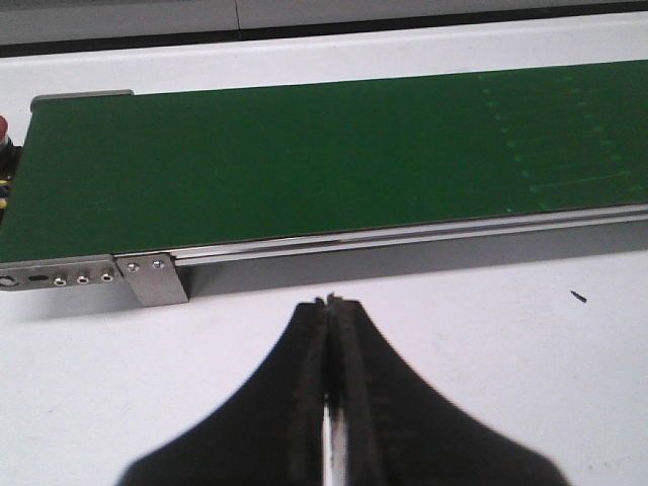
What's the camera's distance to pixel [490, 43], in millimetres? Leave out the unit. 559
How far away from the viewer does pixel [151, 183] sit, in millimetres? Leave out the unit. 349
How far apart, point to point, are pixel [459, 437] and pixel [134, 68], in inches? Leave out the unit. 21.1
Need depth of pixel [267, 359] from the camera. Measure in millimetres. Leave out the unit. 89
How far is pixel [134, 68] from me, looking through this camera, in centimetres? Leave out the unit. 51.8
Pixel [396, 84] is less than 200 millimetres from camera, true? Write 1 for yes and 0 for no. 0
